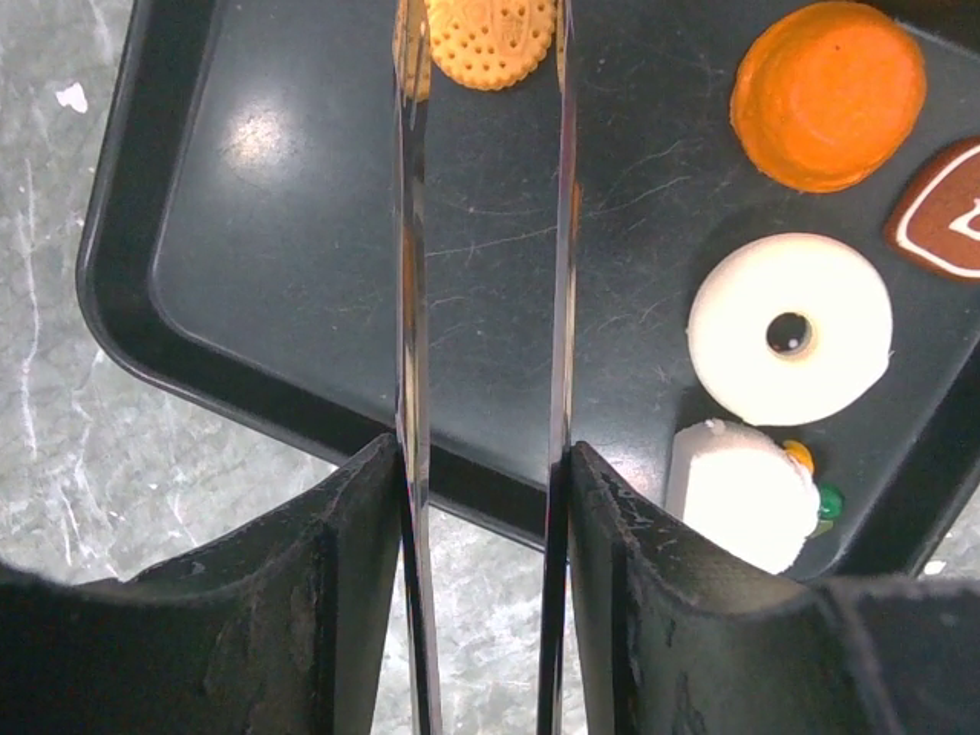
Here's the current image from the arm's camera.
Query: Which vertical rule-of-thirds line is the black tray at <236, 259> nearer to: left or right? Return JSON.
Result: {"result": "left"}
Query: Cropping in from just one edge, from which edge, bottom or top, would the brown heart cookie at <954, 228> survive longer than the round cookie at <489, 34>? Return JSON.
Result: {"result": "top"}
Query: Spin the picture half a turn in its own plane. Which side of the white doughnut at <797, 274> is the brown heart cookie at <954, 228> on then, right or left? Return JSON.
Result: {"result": "left"}
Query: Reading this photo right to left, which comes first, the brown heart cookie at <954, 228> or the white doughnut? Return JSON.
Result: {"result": "the brown heart cookie"}
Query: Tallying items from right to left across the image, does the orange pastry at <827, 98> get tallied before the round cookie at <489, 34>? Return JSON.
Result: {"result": "yes"}
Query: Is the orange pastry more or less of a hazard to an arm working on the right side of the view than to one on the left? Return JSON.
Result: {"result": "more"}
